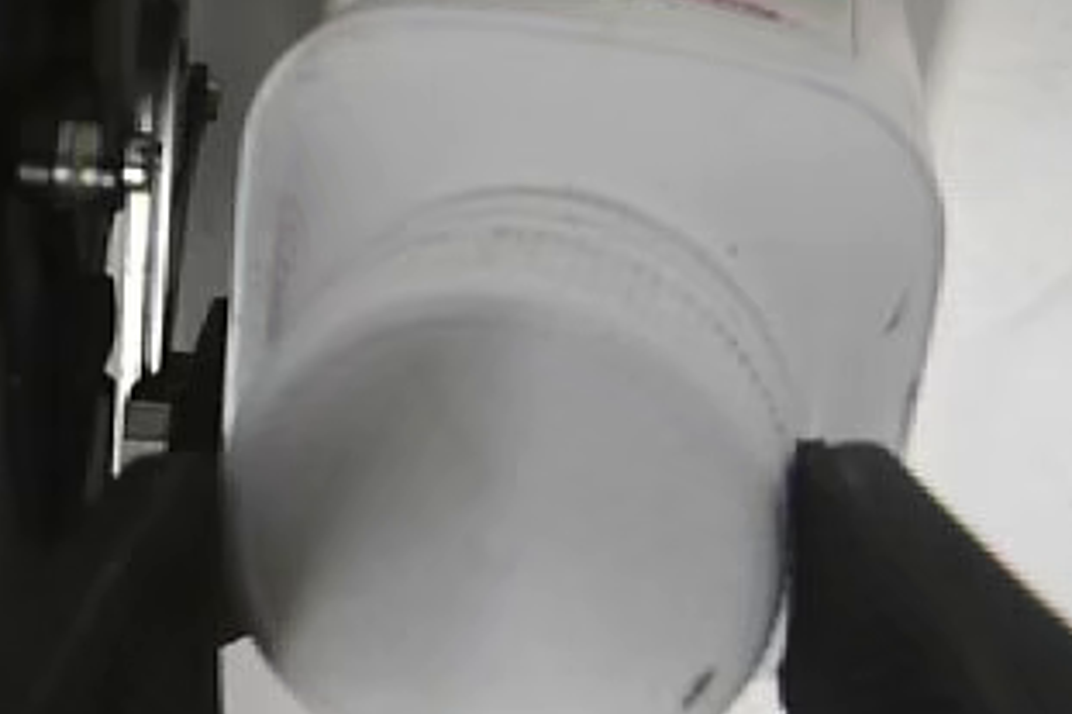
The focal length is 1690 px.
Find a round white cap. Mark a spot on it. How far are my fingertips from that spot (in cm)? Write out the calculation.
Where the fingertips would meet: pixel (508, 578), depth ≈ 12.1 cm
Round white cap: pixel (501, 529), depth ≈ 11.5 cm
Forward = object depth - fingertip depth = 11.5 - 12.1 = -0.6 cm
Right of the fingertips ≈ 0.0 cm
Down from the fingertips ≈ -0.5 cm
Straight-line distance = √(forward² + right² + down²) = √((-0.6)² + 0.0² + (-0.5)²) = 0.8 cm
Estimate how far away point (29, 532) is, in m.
0.186
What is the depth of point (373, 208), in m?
0.135
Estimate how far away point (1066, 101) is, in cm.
21.6
